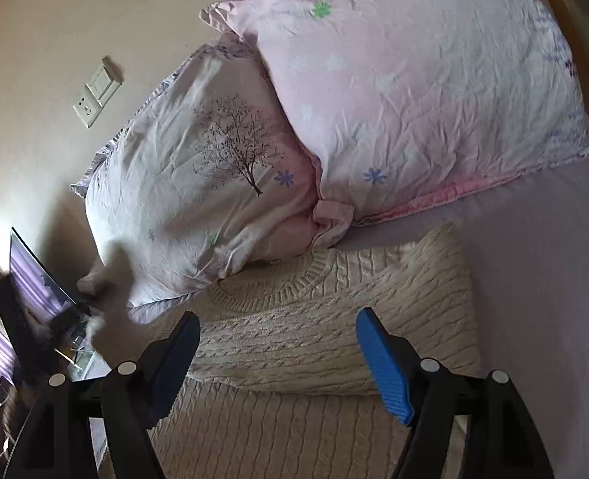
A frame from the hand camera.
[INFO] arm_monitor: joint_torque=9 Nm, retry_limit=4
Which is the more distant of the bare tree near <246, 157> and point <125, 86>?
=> point <125, 86>
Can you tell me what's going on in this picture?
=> Two black grippers with blue pads are working over a beige knitted sweater laid on a bed, with two pale pink and white pillows behind it.
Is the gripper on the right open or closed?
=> Open
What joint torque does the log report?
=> 9 Nm
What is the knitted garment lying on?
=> The bed
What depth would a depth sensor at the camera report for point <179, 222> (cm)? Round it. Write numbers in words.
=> thirty-seven centimetres
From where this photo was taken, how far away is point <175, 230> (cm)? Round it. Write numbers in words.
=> thirty-seven centimetres
